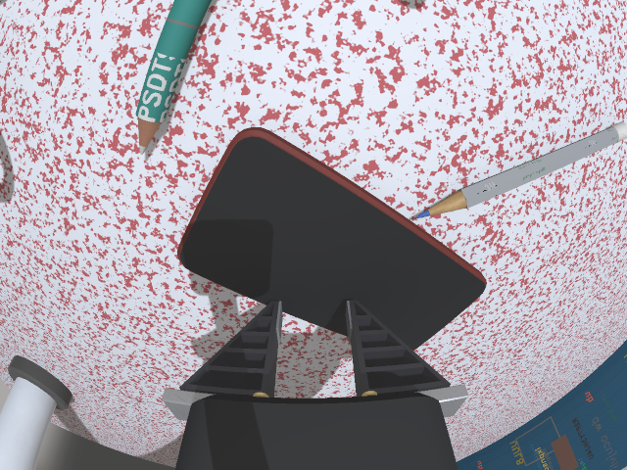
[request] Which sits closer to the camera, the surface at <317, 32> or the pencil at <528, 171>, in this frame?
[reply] the surface at <317, 32>
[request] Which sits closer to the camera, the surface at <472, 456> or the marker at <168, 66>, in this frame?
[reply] the marker at <168, 66>
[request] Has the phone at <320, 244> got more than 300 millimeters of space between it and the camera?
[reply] no
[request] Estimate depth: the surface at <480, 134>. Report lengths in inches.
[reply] 4.3 inches
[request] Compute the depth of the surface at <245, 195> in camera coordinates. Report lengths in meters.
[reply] 0.112 meters
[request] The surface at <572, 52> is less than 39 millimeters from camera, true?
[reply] no
